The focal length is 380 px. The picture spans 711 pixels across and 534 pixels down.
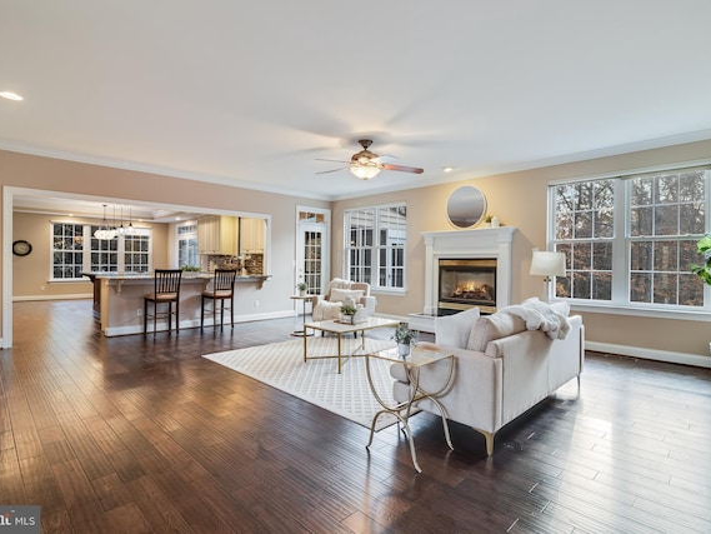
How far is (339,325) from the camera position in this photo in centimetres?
458

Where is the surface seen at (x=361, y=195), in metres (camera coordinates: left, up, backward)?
(-0.14, 1.58, -8.38)

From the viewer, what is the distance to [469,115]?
4037mm

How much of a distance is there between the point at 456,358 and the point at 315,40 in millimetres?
2430

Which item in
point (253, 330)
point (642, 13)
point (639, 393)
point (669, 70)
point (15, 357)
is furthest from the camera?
point (253, 330)

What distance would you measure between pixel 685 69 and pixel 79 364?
6689mm

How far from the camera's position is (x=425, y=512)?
189 centimetres

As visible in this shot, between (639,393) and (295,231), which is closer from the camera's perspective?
(639,393)

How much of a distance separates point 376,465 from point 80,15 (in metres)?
3.39

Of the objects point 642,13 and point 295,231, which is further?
point 295,231

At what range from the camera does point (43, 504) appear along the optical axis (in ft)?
6.24

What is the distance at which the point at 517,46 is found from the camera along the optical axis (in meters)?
2.75

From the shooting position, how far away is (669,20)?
245cm

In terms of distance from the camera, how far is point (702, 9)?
2.34 metres

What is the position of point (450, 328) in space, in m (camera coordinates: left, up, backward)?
(-0.69, -0.44, -2.75)

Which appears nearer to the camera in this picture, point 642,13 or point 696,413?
point 642,13

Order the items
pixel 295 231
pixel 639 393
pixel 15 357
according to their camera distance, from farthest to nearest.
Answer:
pixel 295 231 → pixel 15 357 → pixel 639 393

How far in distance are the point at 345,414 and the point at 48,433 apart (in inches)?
84.6

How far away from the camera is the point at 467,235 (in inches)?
255

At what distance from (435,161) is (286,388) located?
410cm

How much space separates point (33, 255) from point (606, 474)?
13708mm

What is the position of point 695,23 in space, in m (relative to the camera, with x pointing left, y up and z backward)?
(-2.22, 1.59, -2.48)

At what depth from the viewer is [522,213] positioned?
599 centimetres
